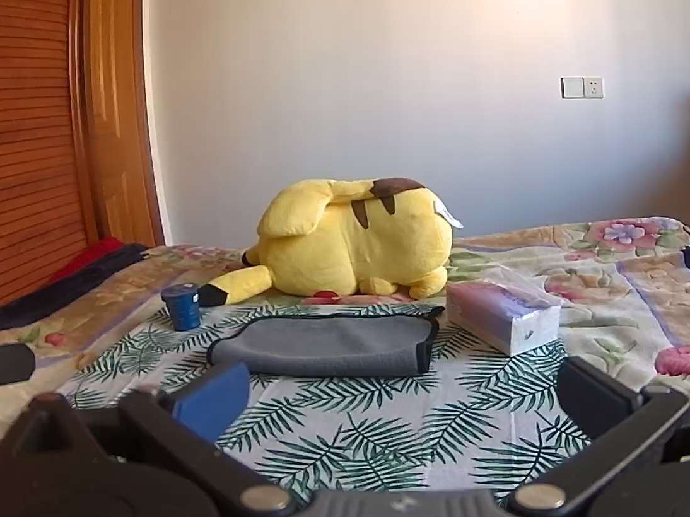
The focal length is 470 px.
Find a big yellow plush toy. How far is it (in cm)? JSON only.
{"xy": [327, 234], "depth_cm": 87.2}
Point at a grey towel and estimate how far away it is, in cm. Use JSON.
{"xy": [338, 343], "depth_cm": 62.6}
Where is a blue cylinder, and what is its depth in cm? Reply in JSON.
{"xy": [180, 300], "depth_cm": 69.4}
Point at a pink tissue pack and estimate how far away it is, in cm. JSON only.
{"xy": [502, 309], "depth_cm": 58.2}
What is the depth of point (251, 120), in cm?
190.5
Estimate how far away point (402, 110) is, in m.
1.812
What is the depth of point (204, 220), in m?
2.066
